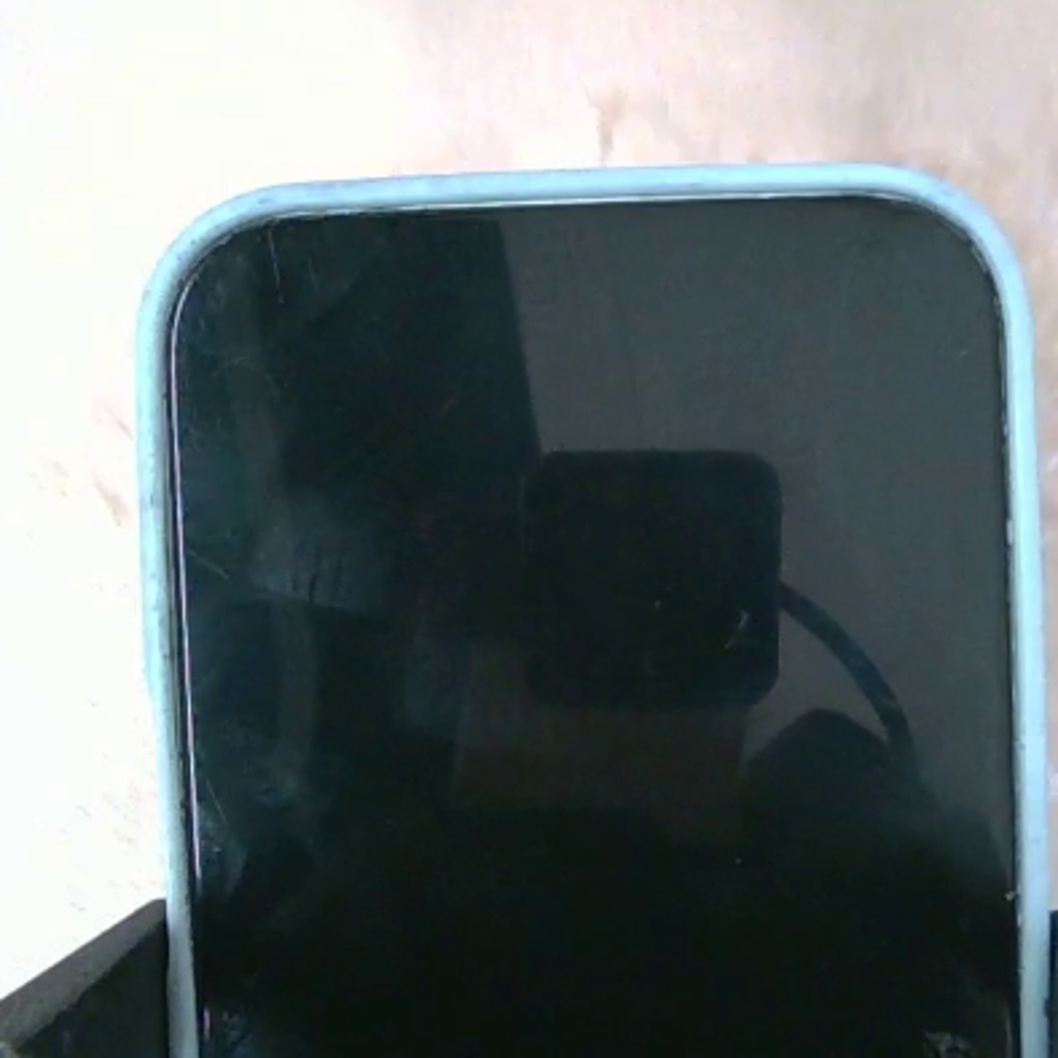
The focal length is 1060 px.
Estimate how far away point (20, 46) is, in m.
0.17
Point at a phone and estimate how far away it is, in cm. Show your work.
Location: (592, 506)
Edge pixels: (160, 731), (1040, 705)
Apparent size = √((1040 - 160)² + (731 - 705)²) = 880 px
True size ≈ 7.1 cm
Distance = focal length × true size / apparent size = 1060 × 7.1 / 880 = 8.6 cm
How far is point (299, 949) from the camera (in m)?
0.08
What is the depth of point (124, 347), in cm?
16.5
